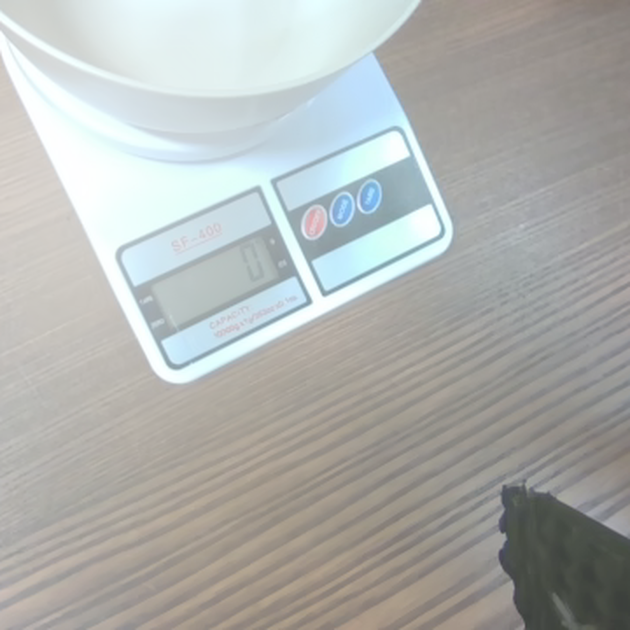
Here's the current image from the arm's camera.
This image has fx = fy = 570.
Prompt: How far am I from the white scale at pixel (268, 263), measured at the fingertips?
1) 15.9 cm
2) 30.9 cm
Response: 1) 15.9 cm

